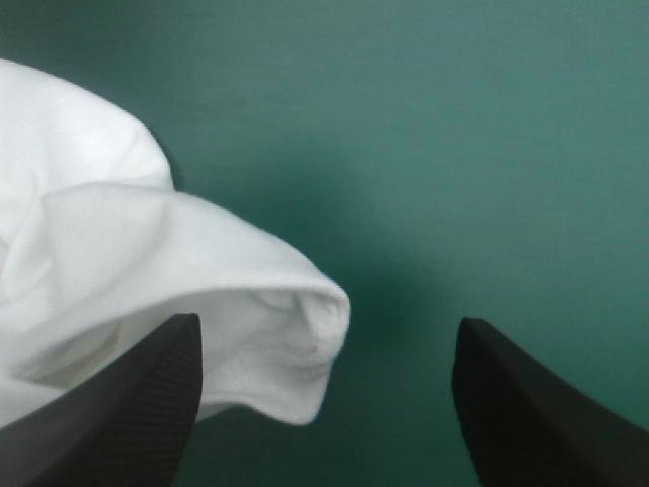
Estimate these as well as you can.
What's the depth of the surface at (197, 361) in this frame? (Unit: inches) 4.6 in
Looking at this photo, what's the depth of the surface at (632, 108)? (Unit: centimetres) 16.7 cm
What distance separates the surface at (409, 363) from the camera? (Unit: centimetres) 16.8 cm
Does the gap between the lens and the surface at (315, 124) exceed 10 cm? Yep
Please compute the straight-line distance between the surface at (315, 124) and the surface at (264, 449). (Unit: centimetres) 11.0 cm
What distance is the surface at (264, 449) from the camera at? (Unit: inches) 6.6 in
